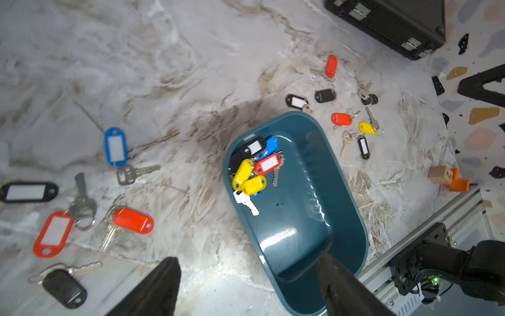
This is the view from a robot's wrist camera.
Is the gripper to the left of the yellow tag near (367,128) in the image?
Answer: yes
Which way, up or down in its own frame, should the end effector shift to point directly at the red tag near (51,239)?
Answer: down
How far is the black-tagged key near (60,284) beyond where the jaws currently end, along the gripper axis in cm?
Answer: 5.7
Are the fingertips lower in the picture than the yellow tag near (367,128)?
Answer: yes
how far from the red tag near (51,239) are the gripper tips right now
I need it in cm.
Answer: 22.9
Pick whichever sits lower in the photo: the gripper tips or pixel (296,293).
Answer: pixel (296,293)
